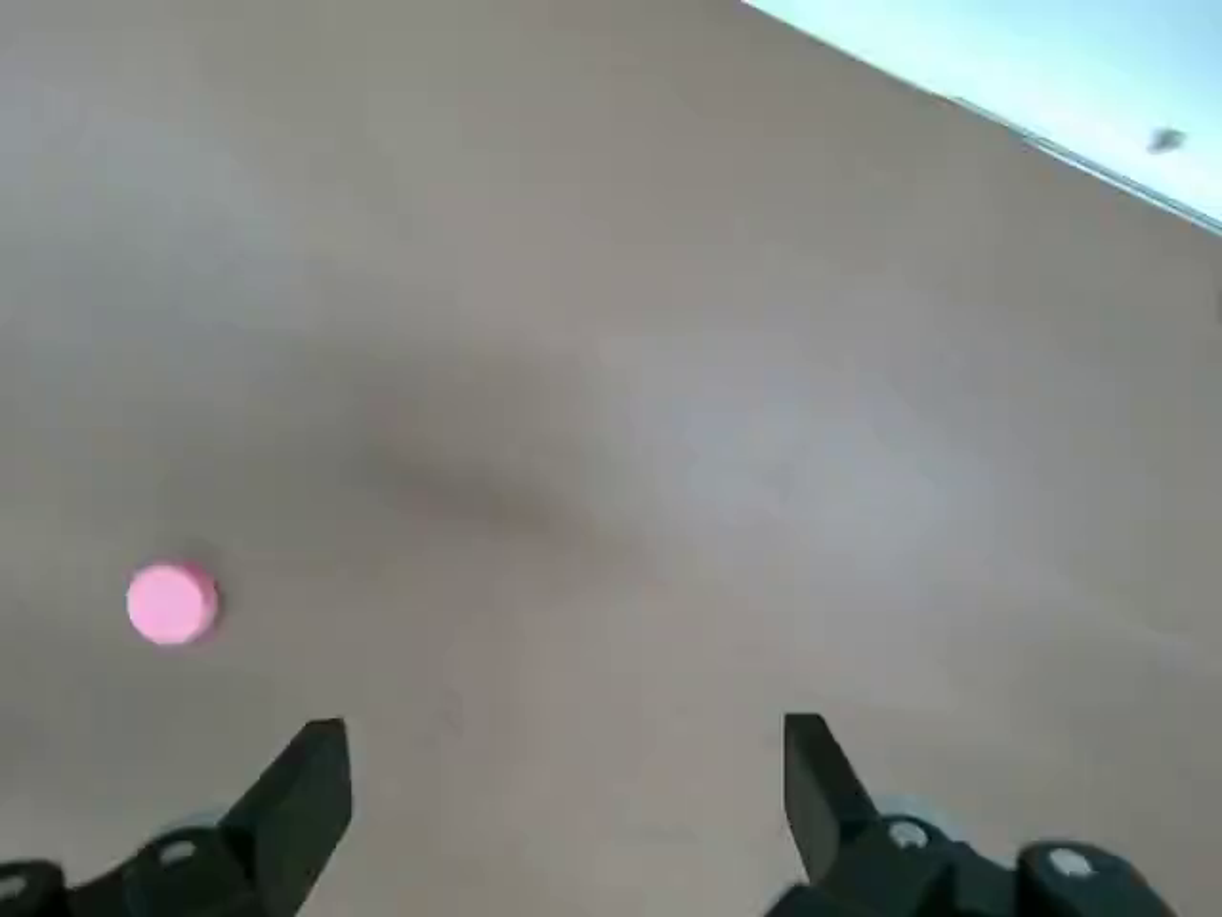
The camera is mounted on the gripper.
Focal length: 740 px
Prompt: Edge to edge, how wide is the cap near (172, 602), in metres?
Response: 0.04 m

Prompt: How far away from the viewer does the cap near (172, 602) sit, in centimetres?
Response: 37 cm

